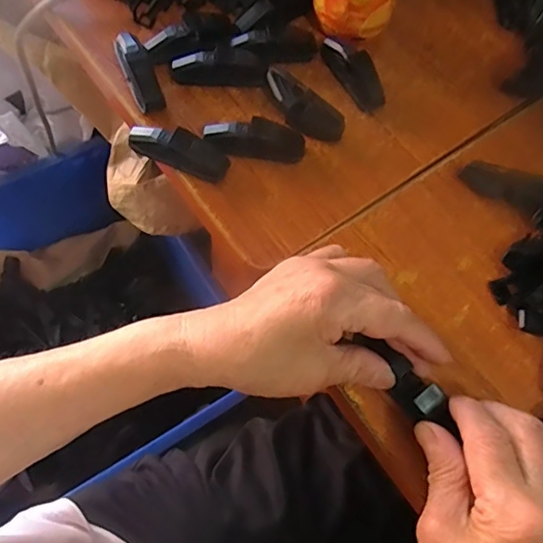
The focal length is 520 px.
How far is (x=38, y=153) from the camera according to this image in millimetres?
760

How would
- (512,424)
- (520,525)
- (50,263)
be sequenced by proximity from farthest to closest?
(50,263), (512,424), (520,525)

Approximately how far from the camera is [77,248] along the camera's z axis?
846 millimetres

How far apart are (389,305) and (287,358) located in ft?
0.211

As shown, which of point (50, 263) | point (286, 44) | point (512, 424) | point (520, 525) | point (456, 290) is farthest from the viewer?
point (50, 263)

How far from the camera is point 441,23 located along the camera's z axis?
1.546 feet

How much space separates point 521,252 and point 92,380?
0.294 m

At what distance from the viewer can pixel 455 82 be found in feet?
1.450

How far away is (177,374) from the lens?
29.0cm

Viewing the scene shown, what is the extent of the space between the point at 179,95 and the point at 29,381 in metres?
0.238

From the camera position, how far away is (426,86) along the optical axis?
43.7cm

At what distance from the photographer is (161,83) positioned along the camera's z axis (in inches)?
15.79

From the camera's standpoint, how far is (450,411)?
298 millimetres

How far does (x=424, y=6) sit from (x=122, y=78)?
282 mm

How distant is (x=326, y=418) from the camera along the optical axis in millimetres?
430

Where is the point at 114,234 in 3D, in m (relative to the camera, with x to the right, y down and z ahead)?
(-0.262, -0.061, 0.865)

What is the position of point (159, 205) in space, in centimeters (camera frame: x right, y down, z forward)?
(-12.3, -7.3, 57.0)

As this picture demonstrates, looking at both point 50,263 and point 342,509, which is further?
point 50,263

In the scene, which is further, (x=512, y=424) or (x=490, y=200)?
(x=490, y=200)

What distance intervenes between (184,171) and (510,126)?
26.8 cm

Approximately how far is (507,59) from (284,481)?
40.2cm

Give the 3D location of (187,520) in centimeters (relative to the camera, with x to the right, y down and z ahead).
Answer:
(-5.9, 17.5, 36.7)

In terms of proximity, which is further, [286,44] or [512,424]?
[286,44]
